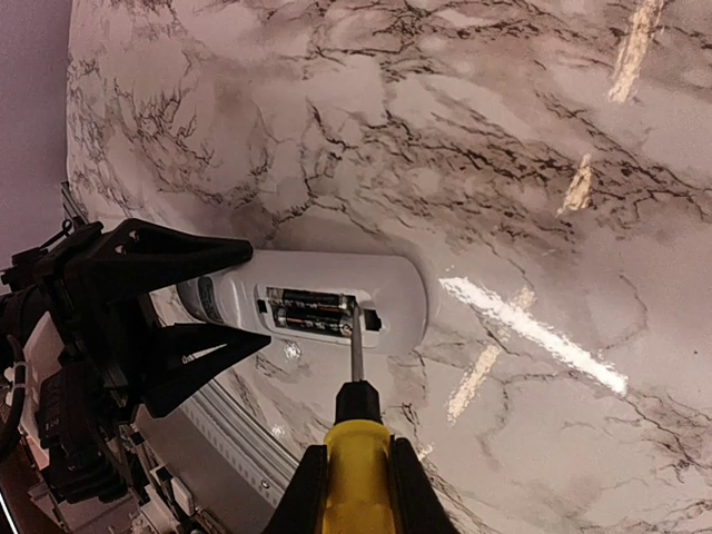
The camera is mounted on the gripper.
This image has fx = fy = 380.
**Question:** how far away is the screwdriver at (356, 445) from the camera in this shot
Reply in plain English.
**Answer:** Looks like 86mm.

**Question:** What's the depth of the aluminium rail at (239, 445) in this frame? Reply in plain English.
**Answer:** Looks like 340mm.

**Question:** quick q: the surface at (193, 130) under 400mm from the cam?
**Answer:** yes

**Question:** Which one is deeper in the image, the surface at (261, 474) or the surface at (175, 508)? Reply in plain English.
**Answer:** My answer is the surface at (175, 508).

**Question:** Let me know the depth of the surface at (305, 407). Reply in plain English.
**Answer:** That's 245mm.

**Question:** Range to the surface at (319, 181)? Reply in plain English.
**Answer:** 178mm.

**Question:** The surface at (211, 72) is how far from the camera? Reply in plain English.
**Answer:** It's about 205mm away.

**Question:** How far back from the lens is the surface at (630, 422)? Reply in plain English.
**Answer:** About 115mm.

